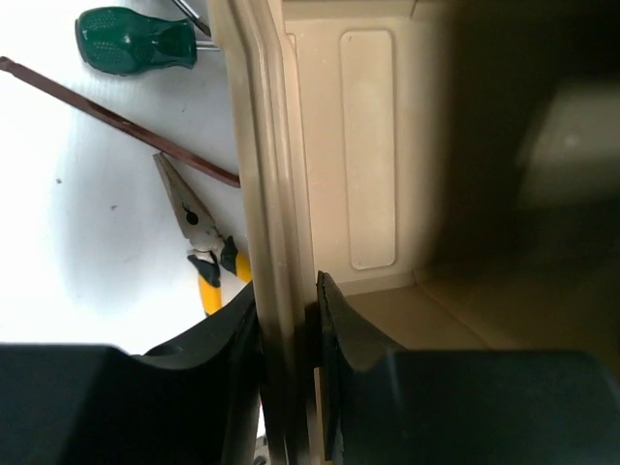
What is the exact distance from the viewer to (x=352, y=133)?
0.257m

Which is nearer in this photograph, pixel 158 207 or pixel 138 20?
pixel 138 20

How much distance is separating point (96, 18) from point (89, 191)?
0.331ft

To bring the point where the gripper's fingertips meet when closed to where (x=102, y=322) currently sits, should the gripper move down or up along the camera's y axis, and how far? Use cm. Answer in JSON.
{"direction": "down", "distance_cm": 4.3}

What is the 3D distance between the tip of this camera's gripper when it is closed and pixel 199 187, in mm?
133

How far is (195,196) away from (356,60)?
0.452 ft

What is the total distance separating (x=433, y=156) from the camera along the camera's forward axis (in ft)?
0.893

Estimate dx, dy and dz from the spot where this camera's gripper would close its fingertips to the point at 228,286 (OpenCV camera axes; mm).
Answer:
(-53, 18, 125)

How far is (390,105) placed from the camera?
257mm

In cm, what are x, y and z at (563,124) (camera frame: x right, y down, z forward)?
(18.9, -8.5, 28.1)

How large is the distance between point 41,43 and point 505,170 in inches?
12.38

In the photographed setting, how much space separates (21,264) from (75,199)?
58 millimetres

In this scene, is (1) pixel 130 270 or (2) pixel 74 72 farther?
(1) pixel 130 270

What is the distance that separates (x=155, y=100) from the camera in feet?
0.766

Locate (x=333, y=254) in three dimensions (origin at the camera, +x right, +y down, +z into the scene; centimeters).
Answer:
(1.7, 1.2, 27.8)

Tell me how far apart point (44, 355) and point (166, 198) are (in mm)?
232

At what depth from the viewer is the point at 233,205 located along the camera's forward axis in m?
0.260

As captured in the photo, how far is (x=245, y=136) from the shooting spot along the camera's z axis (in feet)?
0.291

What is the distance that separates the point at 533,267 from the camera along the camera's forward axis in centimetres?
30.0

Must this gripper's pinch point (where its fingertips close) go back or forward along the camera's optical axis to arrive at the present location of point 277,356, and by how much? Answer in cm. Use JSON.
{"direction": "back", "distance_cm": 4.9}

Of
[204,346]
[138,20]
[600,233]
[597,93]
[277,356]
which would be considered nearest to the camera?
[204,346]

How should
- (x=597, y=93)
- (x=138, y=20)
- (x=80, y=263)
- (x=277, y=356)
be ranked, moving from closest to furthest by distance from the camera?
(x=277, y=356) < (x=138, y=20) < (x=80, y=263) < (x=597, y=93)

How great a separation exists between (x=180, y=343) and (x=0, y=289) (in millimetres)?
246

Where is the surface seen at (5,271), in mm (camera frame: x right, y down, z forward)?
(-199, 22, 245)

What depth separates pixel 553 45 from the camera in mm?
263

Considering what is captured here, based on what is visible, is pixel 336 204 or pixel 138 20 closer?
pixel 138 20

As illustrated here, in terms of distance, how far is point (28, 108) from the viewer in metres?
0.222
